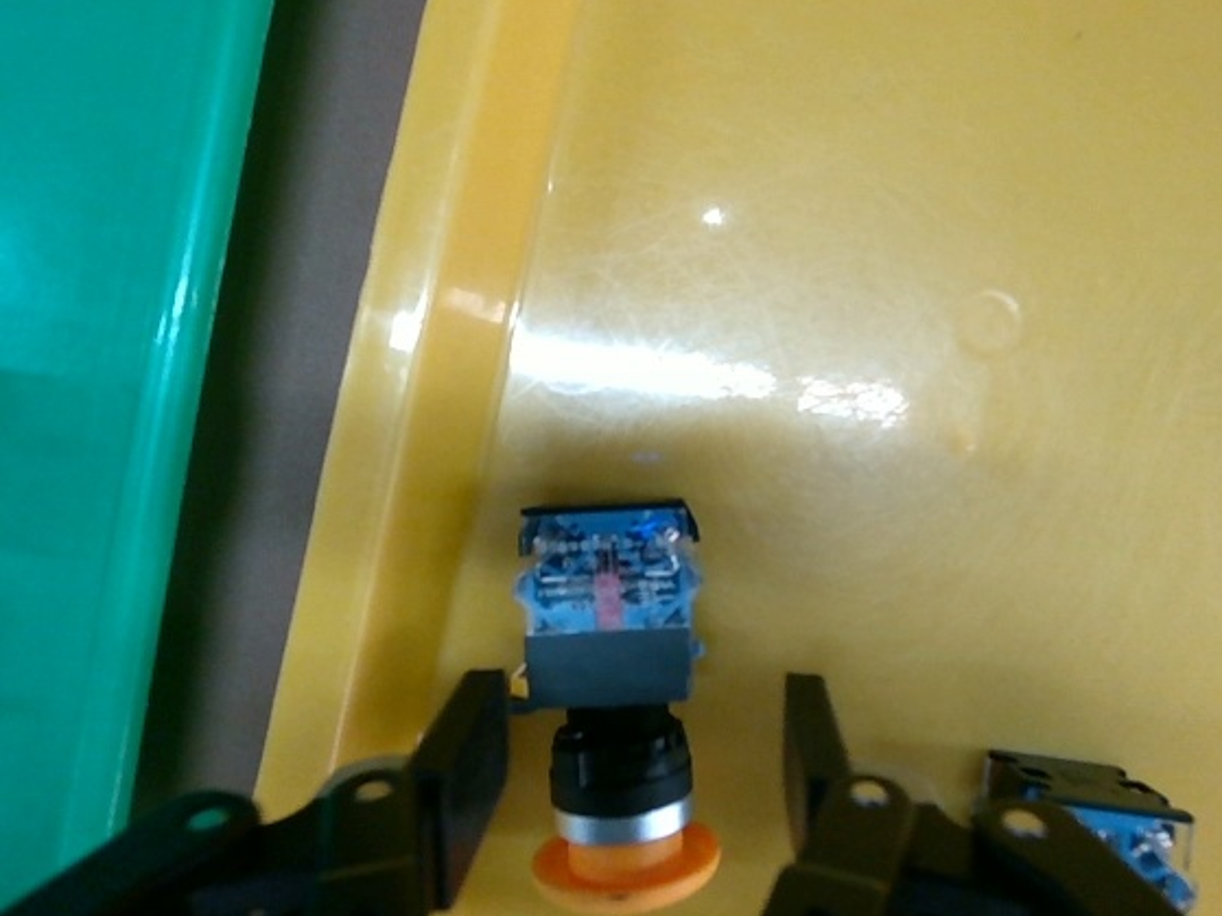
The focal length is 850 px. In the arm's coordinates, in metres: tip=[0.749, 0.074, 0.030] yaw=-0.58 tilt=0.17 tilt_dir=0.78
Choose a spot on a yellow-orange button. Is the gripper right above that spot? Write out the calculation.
Yellow-orange button: pixel (615, 639)
Where the gripper would land: (649, 713)
Gap right in the image ≈ -0.007 m
Gap up in the image ≈ 0.014 m
Image right, in the arm's axes = (cos(yaw), sin(yaw)) = (cos(-0.58), sin(-0.58)) = (0.836, -0.548)
Image up, in the arm's axes = (-sin(yaw), cos(yaw)) = (0.548, 0.836)
Move = gap right × image right + gap up × image up = -0.007 × (0.836, -0.548) + 0.014 × (0.548, 0.836) = (0.002, 0.016) m
New position = tip + move = (0.749, 0.074) + (0.002, 0.016) = (0.751, 0.090) m
Length of the move = √(0.002² + 0.016²) = 0.016 m
Lined up (within 0.02 m)? 0.016 < 0.02, so yes
